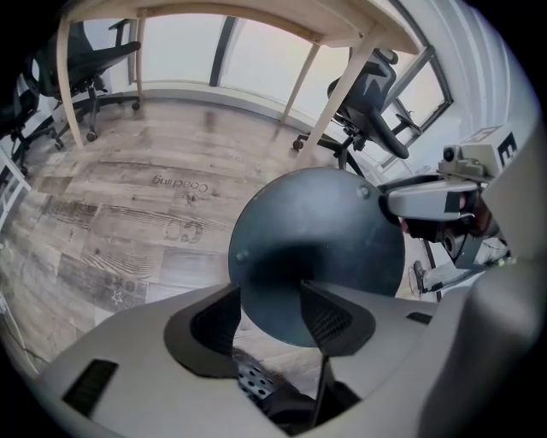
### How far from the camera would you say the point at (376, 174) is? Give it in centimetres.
135.1 cm.

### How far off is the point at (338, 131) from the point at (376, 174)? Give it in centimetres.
76.8 cm.

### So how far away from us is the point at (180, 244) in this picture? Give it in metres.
0.307 m.

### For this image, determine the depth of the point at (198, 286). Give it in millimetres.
280 mm.

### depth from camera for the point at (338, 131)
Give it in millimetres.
1171 mm.

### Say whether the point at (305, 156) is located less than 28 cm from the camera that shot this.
No.

